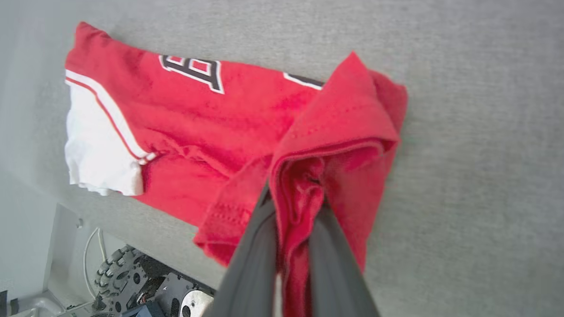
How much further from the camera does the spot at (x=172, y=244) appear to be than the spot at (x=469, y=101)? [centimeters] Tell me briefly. Looks like 9.9 cm.
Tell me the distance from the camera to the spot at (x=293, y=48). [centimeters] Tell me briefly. Looks like 17.2 cm.
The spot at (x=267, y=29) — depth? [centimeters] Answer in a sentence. The camera is 18.2 cm from the spot at (x=267, y=29).
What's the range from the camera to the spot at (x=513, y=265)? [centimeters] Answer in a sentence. The spot at (x=513, y=265) sits about 12.0 cm away.
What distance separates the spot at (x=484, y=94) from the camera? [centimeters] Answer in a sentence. It's about 12.7 cm away.
